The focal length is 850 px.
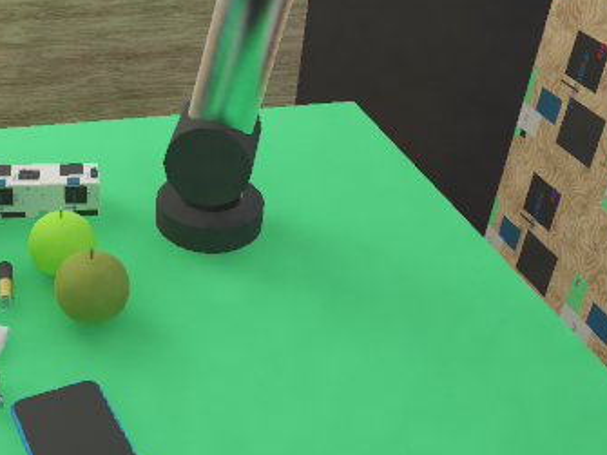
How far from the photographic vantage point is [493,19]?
6.707 feet

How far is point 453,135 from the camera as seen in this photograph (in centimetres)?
219.6

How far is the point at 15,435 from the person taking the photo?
584 mm

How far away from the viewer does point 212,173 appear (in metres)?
0.757

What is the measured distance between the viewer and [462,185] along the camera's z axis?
2.303 meters
